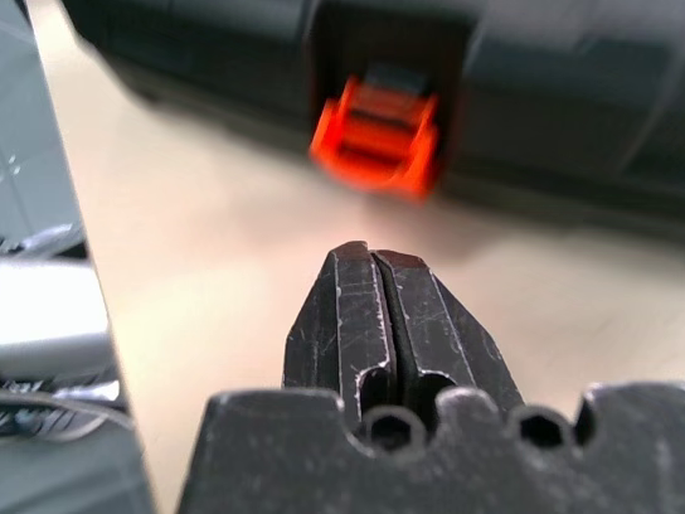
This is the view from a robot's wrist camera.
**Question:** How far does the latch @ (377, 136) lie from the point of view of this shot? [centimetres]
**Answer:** ~12.9 cm.

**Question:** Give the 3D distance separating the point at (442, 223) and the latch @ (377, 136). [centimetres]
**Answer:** ~3.8 cm.

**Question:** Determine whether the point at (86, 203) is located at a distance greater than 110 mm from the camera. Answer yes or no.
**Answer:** Yes.

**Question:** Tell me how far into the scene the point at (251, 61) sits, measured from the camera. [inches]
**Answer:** ~5.2 in.

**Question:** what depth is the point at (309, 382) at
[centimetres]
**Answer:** ~6.3 cm.

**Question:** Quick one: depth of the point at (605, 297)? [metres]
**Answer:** ~0.138 m.

